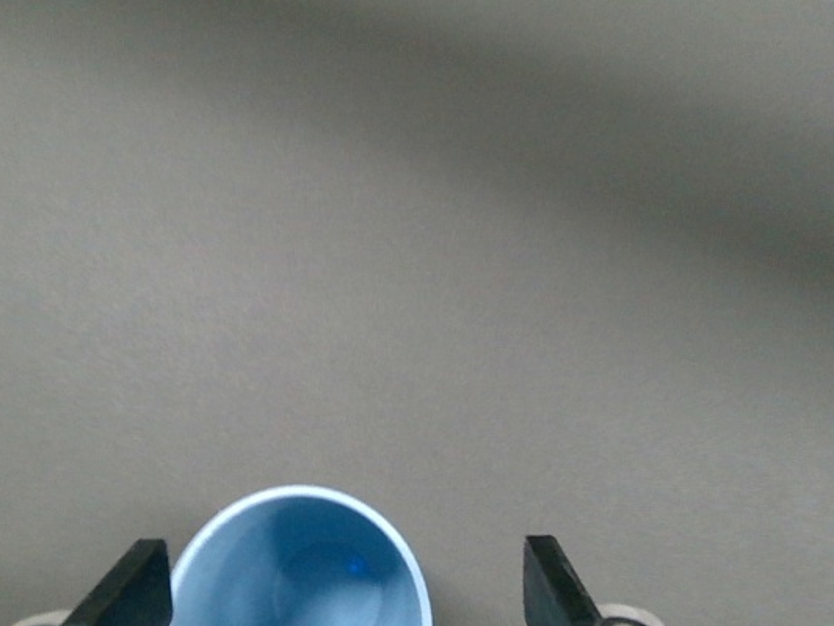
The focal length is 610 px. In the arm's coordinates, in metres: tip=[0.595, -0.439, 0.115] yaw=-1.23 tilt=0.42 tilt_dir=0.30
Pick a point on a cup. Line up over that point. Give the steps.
Cup: at (304, 607)
Where the gripper would land: (361, 569)
Error right in the image ≈ -0.025 m
Error up in the image ≈ -0.016 m
Image right, in the arm's axes = (cos(yaw), sin(yaw)) = (cos(-1.23), sin(-1.23)) = (0.334, -0.942)
Image up, in the arm's axes = (-sin(yaw), cos(yaw)) = (0.942, 0.334)
Move = error right × image right + error up × image up = -0.025 × (0.334, -0.942) + (-0.016) × (0.942, 0.334) = (-0.023, 0.018) m
New position = tip + move = (0.595, -0.439) + (-0.023, 0.018) = (0.572, -0.421) m
Length of the move = √((-0.023)² + 0.018²) = 0.029 m
Lined up before the move (within 0.02 m)? 0.029 ≥ 0.02, so no
